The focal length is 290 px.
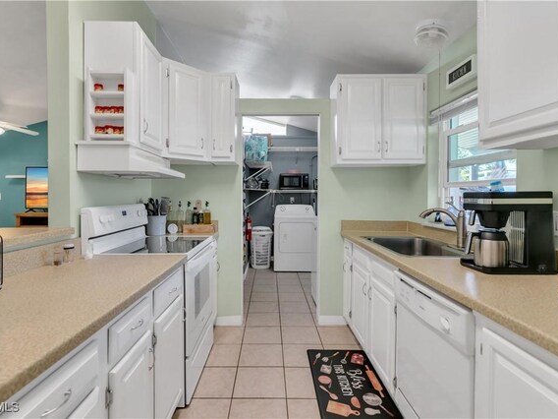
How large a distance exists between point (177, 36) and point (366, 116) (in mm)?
2017

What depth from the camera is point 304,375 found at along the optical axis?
6.78ft

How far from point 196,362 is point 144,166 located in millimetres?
1305

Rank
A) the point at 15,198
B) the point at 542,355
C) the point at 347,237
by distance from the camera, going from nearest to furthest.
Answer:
the point at 542,355
the point at 347,237
the point at 15,198

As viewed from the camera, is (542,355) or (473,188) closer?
(542,355)

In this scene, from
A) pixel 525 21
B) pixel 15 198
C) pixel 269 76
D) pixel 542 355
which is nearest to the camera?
pixel 542 355

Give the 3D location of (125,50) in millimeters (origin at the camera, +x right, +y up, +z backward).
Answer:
(-904, 930, -1687)

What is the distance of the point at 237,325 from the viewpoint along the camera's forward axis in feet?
9.35

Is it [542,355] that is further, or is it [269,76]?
[269,76]

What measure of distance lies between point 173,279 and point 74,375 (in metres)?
0.82

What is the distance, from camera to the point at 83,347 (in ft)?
2.49

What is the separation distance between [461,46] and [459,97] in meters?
0.37

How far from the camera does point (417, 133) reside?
2596 millimetres

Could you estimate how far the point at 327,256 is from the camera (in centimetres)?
297

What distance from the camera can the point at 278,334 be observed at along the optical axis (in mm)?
2661

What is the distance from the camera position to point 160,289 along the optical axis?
133 cm

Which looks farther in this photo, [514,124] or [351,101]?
[351,101]

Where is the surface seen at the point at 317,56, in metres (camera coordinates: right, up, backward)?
(0.37, 1.49, -2.90)

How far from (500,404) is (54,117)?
227 cm

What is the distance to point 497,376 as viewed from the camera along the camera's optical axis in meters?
0.94

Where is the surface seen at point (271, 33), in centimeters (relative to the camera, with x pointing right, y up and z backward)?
(-7, 154, -260)

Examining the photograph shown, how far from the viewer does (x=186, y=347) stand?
5.60 ft

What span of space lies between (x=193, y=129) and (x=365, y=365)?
226 centimetres
